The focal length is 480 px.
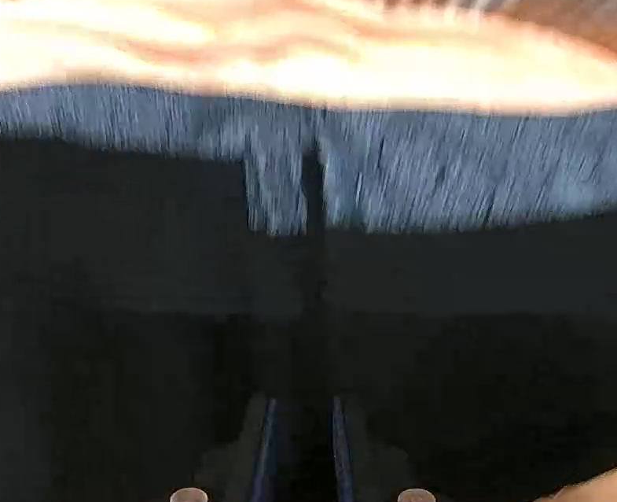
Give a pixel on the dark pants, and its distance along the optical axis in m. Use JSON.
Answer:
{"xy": [66, 311], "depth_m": 0.159}

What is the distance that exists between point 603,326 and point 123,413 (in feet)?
0.619

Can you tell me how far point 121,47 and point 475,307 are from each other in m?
0.221

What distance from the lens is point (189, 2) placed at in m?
0.238

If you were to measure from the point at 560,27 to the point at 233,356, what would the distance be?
0.990 feet

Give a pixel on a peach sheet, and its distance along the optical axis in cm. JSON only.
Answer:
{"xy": [223, 58], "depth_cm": 24.8}

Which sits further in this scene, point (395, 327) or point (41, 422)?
point (395, 327)

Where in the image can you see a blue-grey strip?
(500,169)

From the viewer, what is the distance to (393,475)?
8.1cm

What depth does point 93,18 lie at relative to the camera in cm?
23.1

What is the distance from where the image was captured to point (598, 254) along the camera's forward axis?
19.6 centimetres

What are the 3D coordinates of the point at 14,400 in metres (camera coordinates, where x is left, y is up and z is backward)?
(0.103, -0.051, -0.141)

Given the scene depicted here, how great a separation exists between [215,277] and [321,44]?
6.21 inches

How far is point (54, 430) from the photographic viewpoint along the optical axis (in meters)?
0.138

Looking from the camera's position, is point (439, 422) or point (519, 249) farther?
point (519, 249)

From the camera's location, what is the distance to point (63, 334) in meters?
0.155

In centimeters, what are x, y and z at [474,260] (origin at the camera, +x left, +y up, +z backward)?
(-6.6, -0.3, -18.7)

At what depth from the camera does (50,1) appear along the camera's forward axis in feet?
0.741

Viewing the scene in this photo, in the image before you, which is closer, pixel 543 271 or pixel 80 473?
pixel 80 473

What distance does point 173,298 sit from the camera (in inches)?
6.60
